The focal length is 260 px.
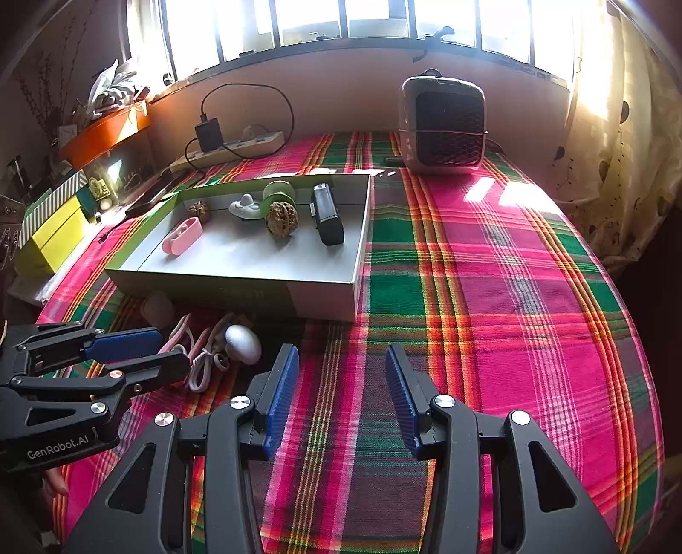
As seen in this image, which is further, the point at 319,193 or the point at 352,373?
the point at 319,193

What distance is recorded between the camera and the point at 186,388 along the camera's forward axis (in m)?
0.138

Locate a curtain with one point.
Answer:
(618, 171)

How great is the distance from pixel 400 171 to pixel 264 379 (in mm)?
317

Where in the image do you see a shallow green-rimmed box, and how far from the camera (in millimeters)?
(324, 294), 147 millimeters

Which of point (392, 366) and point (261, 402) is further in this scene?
point (392, 366)

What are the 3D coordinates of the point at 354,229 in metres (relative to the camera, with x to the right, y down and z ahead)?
(0.014, -0.050, 0.230)

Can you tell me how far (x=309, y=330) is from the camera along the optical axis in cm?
16.3

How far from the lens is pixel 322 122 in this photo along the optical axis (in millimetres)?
487

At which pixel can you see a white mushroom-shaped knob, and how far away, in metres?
(243, 338), 0.138 metres

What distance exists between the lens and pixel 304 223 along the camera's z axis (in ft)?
0.798

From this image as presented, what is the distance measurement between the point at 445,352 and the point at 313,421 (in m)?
0.085

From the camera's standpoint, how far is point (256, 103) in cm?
45.7

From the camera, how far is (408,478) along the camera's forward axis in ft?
0.321

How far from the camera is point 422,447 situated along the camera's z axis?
0.063 meters

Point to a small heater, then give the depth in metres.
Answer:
(443, 124), 0.252 metres

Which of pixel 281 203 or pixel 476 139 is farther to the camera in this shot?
pixel 476 139

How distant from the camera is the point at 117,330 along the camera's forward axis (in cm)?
17.5

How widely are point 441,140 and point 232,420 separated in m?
0.334

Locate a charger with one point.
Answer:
[209,135]

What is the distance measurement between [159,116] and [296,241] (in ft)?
2.059

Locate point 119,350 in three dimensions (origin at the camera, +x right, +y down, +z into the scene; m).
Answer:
(-0.140, 0.041, 0.120)
